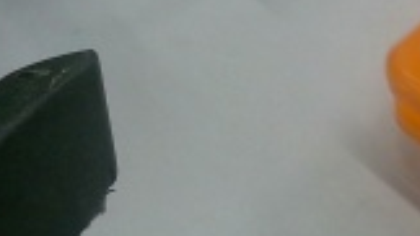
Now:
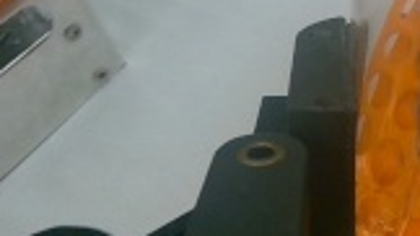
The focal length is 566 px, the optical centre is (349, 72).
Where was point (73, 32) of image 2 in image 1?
out of view
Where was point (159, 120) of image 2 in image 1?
out of view
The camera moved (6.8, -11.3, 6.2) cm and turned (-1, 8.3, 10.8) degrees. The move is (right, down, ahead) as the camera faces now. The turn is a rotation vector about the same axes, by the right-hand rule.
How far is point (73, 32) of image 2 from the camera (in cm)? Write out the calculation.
Same point in image 1: out of view, so can't triangulate
Depth ≈ 25.9 cm
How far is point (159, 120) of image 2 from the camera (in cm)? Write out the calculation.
Same point in image 1: out of view, so can't triangulate
Depth ≈ 26.8 cm
